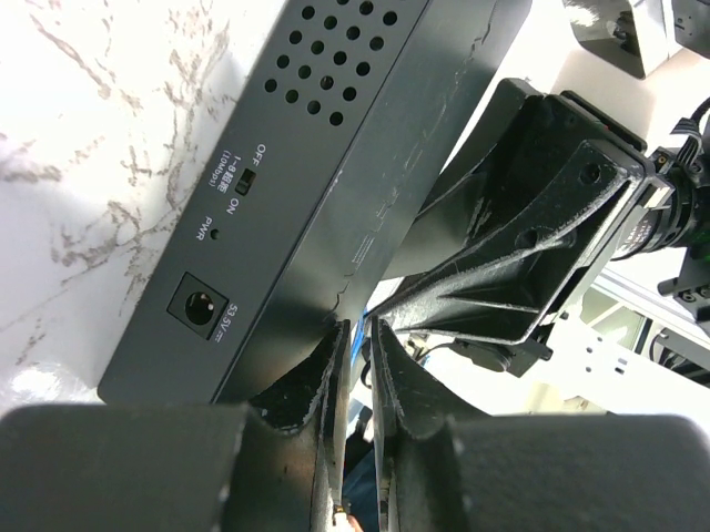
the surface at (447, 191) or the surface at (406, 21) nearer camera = The surface at (406, 21).
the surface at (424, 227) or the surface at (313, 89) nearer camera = The surface at (313, 89).
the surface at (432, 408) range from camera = 7.4 centimeters.
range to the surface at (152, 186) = 7.6 centimeters.
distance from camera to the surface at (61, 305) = 7.2 centimeters.
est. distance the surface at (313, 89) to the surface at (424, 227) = 13.5 centimeters.
